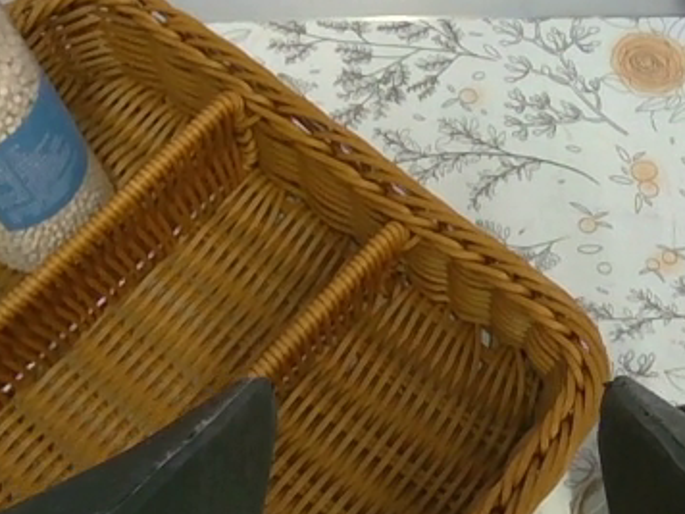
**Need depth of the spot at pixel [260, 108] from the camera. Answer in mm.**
345 millimeters.

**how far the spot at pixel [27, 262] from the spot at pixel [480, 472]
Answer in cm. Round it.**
21 centimeters.

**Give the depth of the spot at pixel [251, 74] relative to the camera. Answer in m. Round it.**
0.35 meters.

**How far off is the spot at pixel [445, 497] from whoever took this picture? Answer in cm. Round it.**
32 centimeters.

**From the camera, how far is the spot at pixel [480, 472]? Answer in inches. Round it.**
13 inches.

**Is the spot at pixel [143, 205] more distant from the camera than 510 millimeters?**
No.

